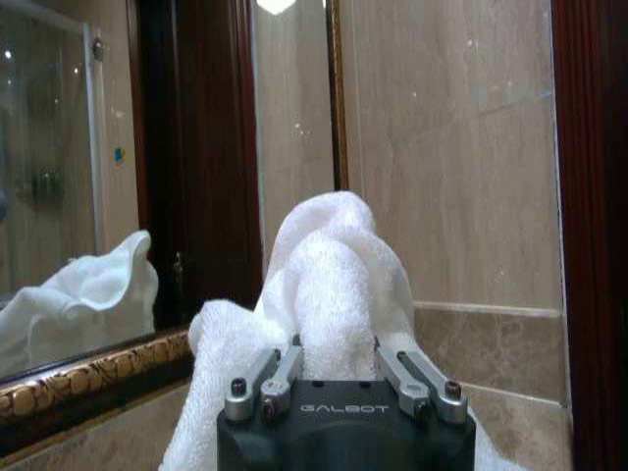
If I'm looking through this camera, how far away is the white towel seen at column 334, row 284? 8.1 inches
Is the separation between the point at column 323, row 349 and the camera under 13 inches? yes
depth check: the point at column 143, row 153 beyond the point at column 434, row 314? yes
